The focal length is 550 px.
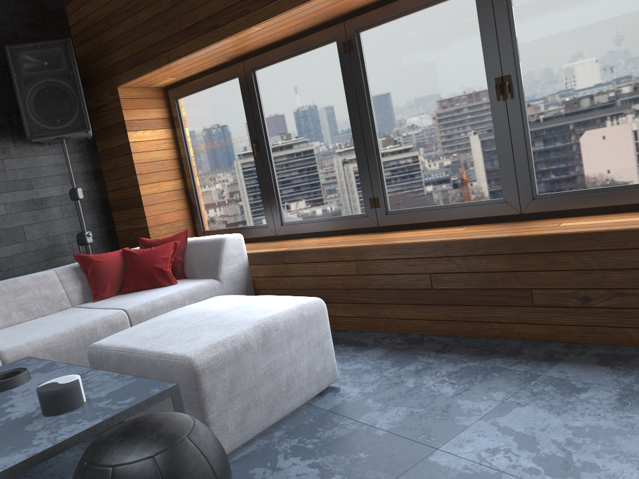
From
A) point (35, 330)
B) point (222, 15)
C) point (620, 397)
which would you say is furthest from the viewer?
point (222, 15)

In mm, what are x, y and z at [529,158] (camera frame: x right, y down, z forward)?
(1145, -438, 3018)

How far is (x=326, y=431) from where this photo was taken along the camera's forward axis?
218 cm

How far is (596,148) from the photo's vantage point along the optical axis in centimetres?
281

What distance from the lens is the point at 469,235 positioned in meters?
2.94

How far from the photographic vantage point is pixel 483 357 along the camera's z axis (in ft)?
8.64

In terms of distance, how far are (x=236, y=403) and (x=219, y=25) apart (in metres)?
2.54

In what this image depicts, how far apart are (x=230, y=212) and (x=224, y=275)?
1.06 metres

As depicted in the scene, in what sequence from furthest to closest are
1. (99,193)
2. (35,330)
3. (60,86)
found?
(99,193)
(60,86)
(35,330)

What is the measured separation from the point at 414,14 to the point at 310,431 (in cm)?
242

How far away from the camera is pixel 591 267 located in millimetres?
2492

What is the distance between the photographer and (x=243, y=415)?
213 centimetres

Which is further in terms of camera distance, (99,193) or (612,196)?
(99,193)

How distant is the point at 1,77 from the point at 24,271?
4.95 feet

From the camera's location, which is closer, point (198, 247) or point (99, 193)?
point (198, 247)

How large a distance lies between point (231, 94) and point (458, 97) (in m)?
1.91

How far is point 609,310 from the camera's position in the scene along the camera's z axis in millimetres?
2482

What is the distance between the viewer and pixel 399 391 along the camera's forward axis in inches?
95.7

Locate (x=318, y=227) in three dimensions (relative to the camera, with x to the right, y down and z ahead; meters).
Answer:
(-0.01, -0.08, 4.04)

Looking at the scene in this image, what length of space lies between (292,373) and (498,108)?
183 cm

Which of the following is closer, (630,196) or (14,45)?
(630,196)

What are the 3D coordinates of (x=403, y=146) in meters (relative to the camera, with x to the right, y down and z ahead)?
(0.53, -0.58, 3.49)

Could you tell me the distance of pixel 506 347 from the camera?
2.71m
